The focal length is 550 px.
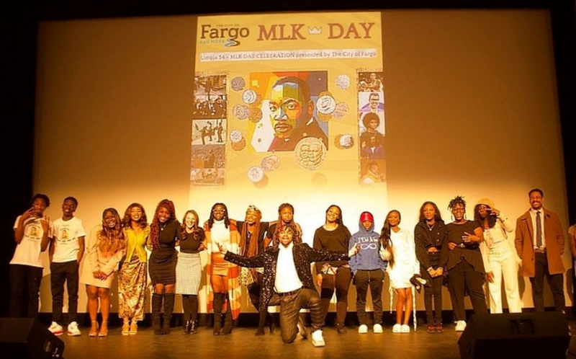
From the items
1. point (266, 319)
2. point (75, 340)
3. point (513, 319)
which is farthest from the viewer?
point (266, 319)

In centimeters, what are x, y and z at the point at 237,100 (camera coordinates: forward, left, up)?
(686, 62, 98)

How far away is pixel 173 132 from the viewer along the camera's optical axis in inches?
272

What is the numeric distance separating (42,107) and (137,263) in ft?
8.93

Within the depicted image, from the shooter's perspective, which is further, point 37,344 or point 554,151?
point 554,151

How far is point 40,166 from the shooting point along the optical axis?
701cm

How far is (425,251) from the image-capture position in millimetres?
5766

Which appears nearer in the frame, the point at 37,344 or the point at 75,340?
the point at 37,344

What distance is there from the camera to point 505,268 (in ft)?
19.1

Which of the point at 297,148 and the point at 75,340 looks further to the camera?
the point at 297,148

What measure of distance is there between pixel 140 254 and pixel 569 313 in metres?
4.95

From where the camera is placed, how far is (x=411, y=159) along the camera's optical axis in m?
6.75

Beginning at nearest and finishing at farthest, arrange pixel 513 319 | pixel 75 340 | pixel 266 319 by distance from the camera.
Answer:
1. pixel 513 319
2. pixel 75 340
3. pixel 266 319

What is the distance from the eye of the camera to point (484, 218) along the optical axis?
5977 mm

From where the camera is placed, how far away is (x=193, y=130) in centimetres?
688

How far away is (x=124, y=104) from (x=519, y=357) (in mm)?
5415

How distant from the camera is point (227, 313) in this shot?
19.0ft

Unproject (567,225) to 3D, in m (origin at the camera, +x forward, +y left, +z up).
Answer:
(6.69, -3.39, -0.55)

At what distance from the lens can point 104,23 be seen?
714cm

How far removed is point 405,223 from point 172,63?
352 cm

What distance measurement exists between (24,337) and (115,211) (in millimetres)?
2416

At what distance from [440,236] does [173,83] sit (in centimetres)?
374

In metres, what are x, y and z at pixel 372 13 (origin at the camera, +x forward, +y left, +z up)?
(6.95, -1.06, 2.09)
